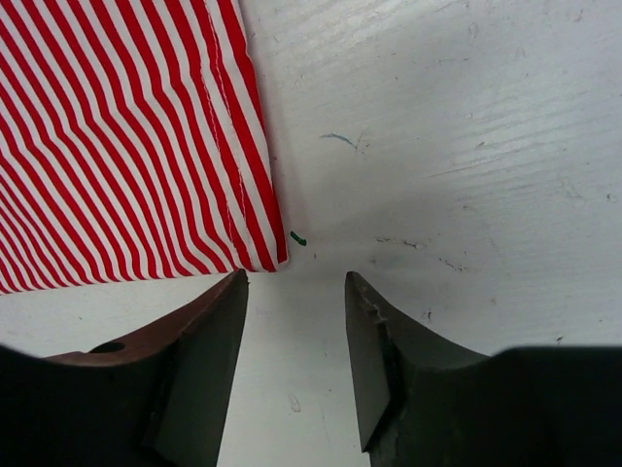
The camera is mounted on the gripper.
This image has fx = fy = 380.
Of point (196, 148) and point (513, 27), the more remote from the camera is point (196, 148).
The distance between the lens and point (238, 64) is 5.2 inches.
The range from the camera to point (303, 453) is 9.0 inches.
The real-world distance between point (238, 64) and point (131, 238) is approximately 3.9 inches.
